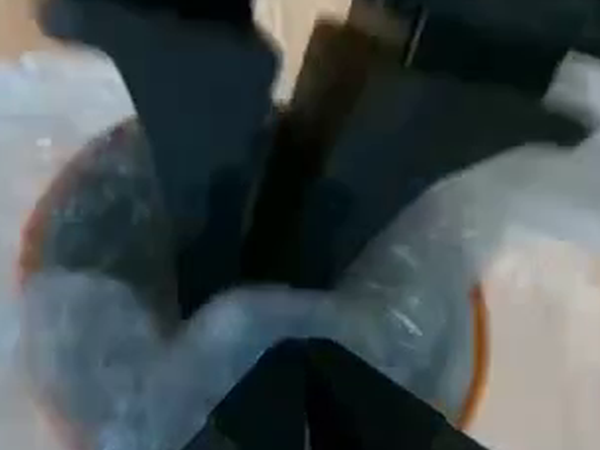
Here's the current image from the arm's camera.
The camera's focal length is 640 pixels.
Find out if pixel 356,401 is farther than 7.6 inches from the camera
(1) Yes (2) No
2
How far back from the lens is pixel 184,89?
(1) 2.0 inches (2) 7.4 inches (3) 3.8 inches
3
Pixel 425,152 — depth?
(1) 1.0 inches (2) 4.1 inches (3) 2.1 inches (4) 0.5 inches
2
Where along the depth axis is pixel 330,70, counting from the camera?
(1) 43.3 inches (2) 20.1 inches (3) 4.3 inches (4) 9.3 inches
3
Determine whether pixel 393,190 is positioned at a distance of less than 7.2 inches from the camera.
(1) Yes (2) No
1
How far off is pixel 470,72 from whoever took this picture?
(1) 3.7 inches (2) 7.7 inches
1
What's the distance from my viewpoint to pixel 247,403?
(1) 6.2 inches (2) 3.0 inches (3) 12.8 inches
2
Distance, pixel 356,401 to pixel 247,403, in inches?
0.5 inches
